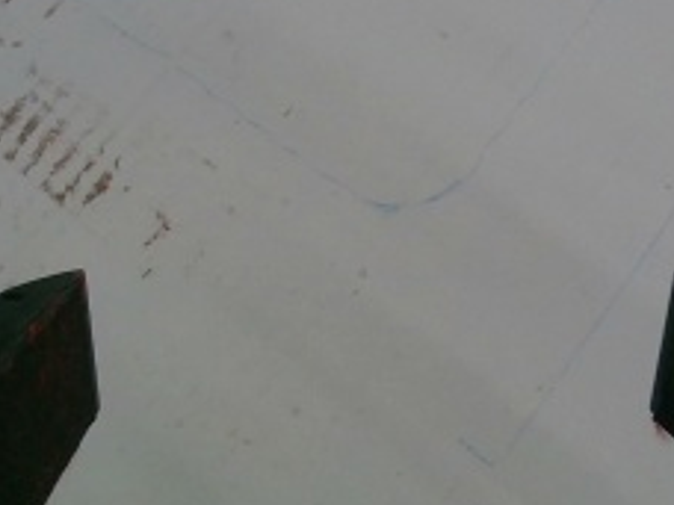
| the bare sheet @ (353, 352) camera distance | 25.0 centimetres |
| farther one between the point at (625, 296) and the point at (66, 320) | the point at (625, 296) |
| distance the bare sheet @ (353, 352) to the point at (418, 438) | 4.0 centimetres |
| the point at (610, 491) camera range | 23.1 centimetres |
